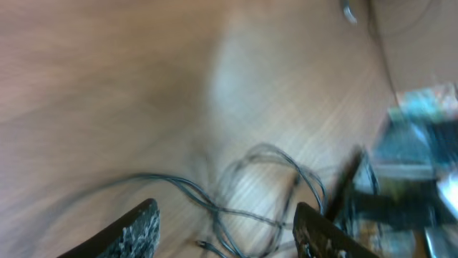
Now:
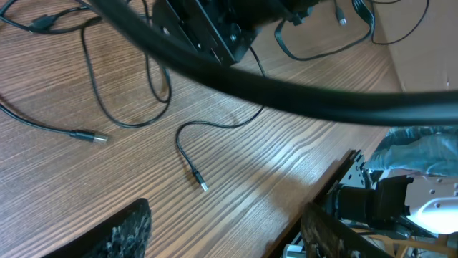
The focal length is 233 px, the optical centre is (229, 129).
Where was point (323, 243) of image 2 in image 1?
on the gripper
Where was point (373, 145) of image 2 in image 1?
[374, 137]
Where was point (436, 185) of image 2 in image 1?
moved
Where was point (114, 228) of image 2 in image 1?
on the gripper
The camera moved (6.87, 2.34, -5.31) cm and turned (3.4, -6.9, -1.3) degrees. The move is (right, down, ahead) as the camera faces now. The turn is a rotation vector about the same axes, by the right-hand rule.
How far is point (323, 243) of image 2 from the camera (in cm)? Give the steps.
Same point in image 1: it moves with the camera, so can't triangulate
Depth by eye ≈ 7.6 cm
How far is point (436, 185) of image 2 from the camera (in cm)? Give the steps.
Same point in image 1: it moved, so can't triangulate
Depth by eye ≈ 30.2 cm
